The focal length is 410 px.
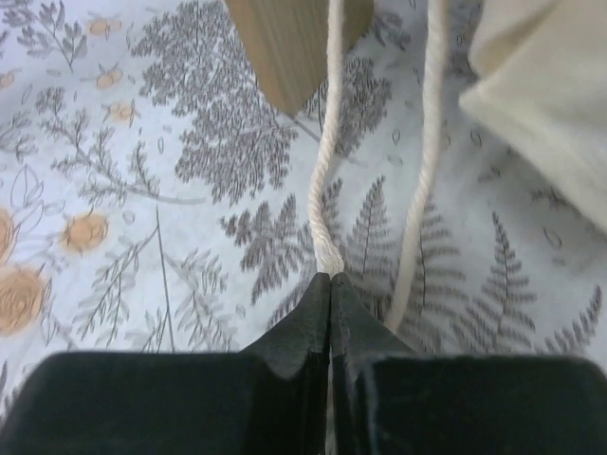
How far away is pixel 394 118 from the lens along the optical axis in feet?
0.593

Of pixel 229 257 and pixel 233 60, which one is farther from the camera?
pixel 233 60

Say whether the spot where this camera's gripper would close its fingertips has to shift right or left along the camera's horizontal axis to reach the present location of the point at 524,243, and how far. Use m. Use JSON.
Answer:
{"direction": "right", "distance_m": 0.072}

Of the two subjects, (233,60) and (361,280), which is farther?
(233,60)

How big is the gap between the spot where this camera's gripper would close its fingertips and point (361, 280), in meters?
0.013

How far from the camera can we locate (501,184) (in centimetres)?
15.7

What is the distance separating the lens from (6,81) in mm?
248

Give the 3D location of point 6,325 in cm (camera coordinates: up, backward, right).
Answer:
(-4.1, -17.7, -12.3)

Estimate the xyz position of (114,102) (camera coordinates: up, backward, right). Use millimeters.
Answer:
(65, -222, -99)

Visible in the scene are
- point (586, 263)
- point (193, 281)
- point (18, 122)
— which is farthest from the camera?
point (18, 122)

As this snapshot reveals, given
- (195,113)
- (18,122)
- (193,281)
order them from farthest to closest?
(18,122) > (195,113) > (193,281)

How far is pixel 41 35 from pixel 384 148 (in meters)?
0.228

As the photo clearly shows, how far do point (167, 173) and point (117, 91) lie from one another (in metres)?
0.068

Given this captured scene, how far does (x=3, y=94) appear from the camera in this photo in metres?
0.243

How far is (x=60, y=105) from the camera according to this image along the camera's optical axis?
0.229 m

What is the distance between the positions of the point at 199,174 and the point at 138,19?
0.410 feet

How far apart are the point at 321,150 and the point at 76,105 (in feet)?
0.463

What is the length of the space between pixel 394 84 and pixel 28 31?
23.1 cm

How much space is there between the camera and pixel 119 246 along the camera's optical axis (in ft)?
0.597

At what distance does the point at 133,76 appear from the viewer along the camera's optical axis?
22.8 centimetres

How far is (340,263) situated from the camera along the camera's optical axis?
15.7 centimetres

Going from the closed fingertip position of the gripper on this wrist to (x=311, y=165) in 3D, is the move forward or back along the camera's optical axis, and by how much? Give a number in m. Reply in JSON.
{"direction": "forward", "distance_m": 0.030}

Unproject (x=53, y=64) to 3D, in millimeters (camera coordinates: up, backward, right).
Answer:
(93, -246, -143)

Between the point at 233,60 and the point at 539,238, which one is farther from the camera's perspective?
the point at 233,60

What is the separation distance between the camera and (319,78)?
191 millimetres

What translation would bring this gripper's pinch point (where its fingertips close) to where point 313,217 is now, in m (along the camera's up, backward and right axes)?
(0.024, -0.016, -0.006)

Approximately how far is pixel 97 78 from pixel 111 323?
0.465 ft
